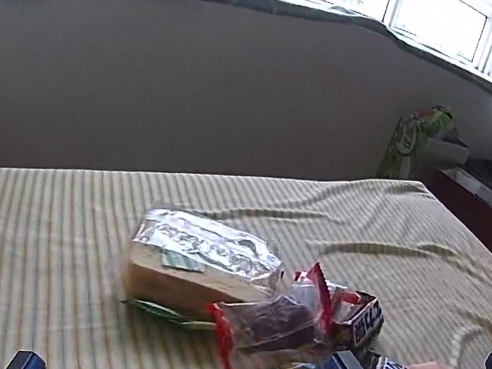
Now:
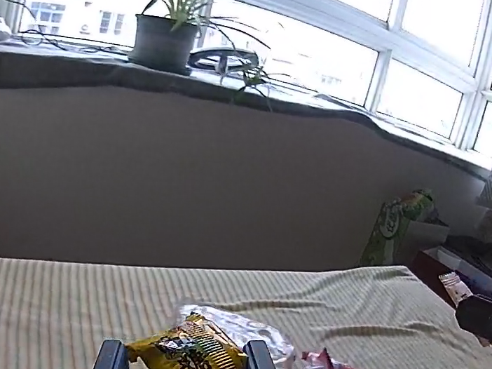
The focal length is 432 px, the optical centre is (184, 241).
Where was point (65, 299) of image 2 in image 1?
[26, 208]
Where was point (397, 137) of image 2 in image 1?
[417, 49]
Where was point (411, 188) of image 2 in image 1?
[430, 104]
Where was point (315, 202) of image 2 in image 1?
[326, 112]
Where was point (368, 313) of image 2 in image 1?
[376, 229]
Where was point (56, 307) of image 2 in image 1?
[15, 216]
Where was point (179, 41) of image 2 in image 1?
out of view
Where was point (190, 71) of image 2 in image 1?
out of view
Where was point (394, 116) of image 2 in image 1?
[414, 33]
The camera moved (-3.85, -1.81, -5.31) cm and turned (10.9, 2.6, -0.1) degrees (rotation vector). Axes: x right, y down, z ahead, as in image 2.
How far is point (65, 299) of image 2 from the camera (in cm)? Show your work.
Same point in image 1: (26, 208)
Lens distortion: too large to triangulate
Depth by eye ~ 40.0 cm
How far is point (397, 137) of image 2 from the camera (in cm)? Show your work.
Same point in image 1: (417, 49)
Lens distortion: too large to triangulate
Depth by eye ~ 99.7 cm
